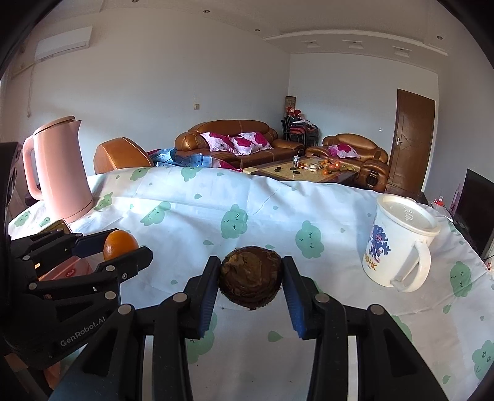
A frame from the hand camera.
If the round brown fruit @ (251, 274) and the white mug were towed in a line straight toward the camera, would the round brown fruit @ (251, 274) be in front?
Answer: Yes.
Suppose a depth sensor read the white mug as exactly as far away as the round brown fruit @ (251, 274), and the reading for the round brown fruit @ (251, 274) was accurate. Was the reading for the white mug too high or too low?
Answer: Too low.
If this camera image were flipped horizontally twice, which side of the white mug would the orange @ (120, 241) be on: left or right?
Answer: Left.
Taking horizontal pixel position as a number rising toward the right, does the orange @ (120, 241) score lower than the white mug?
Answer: Yes.
